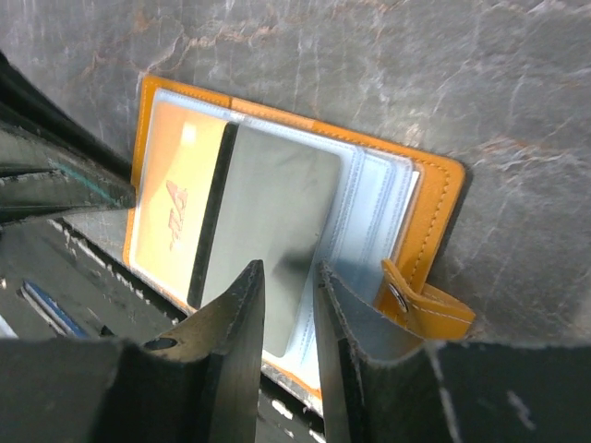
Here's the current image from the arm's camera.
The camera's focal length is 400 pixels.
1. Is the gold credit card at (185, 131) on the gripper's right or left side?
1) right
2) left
2)
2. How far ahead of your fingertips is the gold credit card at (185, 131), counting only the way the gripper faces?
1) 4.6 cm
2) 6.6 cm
2)
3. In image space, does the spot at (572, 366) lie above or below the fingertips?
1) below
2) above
1)
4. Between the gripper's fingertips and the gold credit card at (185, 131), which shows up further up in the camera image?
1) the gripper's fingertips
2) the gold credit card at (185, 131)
2)
